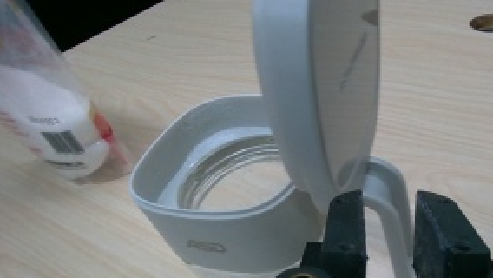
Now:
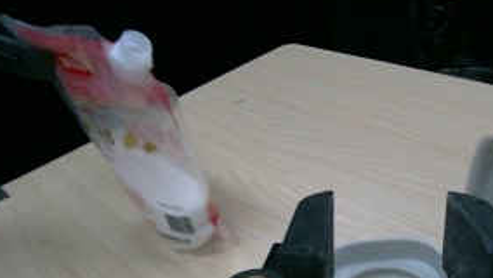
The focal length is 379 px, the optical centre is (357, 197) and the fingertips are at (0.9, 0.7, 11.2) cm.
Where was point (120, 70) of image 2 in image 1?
out of view
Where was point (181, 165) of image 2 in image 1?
[50, 76]
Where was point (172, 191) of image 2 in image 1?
[45, 105]
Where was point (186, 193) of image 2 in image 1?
[63, 106]
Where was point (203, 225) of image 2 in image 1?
[94, 142]
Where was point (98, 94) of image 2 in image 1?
out of view
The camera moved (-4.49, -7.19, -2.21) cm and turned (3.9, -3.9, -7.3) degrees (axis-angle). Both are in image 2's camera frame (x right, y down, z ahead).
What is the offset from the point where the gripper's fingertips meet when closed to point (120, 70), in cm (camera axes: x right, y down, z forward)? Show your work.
Same point in image 1: out of view, so can't triangulate
Depth: about 23.2 cm
Right of the camera: about -14.6 cm
Down from the camera: about -7.9 cm
From the fingertips = (right, down, depth) - fingertips = (-14.6, -7.9, 23.2) - (0.9, 0.7, 11.2) = (-15.5, -8.6, 12.0) cm
Between the fingers? no
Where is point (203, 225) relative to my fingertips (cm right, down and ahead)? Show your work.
Same point in image 1: (94, 142)
Lens distortion: small
With the camera's turn undone = (94, 142) rotated by (-3.9, 3.9, 7.3) degrees = (140, 140)
Parallax in y = 140 - 225 = -85 px
Pixels from centre = 140 - 197 = -57 px
Depth = (focal length * move down - pixels from centre * move ahead) / parallax = (379 * (-7.19) - (-57) * (-2.21)) / (-85) = (-2725.01 - 125.97) / (-85) = -2850.98 / (-85) = 33.5 cm
Right of the camera = (x - centre x) * depth / focal length = (203 - 357) * 33.5 / 379 = -13.6 cm
Down from the camera = (y - centre y) * depth / focal length = (225 - 197) * 33.5 / 379 = 2.5 cm
From the fingertips = (right, down, depth) - fingertips = (-13.6, 2.5, 33.5) - (0.9, 0.7, 11.2) = (-14.5, 1.8, 22.3) cm
Between the fingers? no
